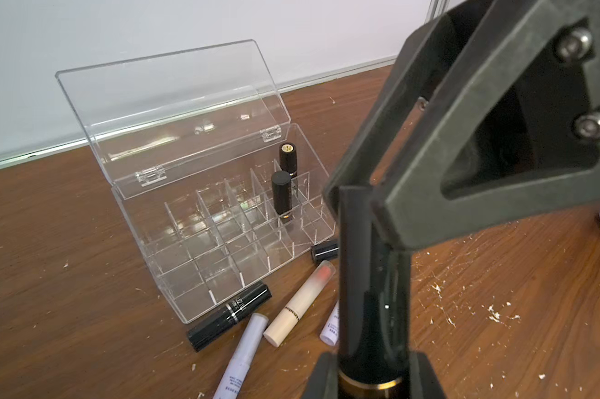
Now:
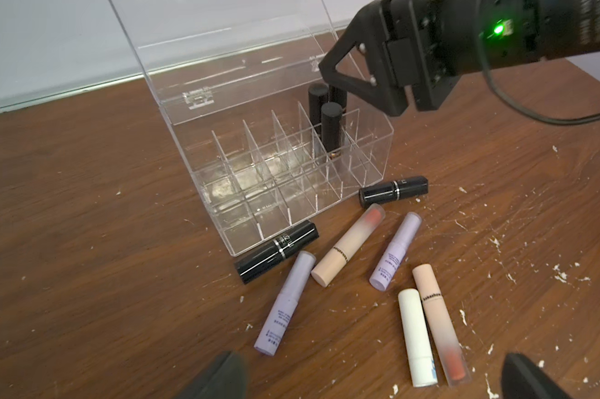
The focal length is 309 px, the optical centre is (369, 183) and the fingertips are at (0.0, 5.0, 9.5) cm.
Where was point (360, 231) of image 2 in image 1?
[311, 288]
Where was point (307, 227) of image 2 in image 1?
[259, 288]
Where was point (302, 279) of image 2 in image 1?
[254, 341]
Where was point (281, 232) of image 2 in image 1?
[233, 295]
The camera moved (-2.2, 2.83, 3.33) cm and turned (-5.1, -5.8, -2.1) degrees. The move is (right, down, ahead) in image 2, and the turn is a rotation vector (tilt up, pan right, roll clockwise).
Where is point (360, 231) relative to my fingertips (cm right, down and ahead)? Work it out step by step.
Match in image 1: (311, 288)
Lens distortion: small, but non-square pixels can throw off triangulation
Depth ≈ 29.9 cm
Right of the camera ≈ -0.8 cm
Down from the camera ≈ 4.3 cm
Offset = (right, down, depth) - fingertips = (-0.8, 4.3, 29.9) - (0.0, 5.0, 9.5) = (-0.8, -0.7, 20.4) cm
Would closing now pinch that exact spot? no
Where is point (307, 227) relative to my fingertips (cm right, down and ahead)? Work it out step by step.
Match in image 1: (259, 288)
Lens distortion: small, but non-square pixels can throw off triangulation
Depth ≈ 29.4 cm
Right of the camera ≈ -5.9 cm
Down from the camera ≈ 3.9 cm
Offset = (right, down, depth) - fingertips = (-5.9, 3.9, 29.4) - (0.0, 5.0, 9.5) = (-5.9, -1.1, 19.9) cm
Would closing now pinch that exact spot? no
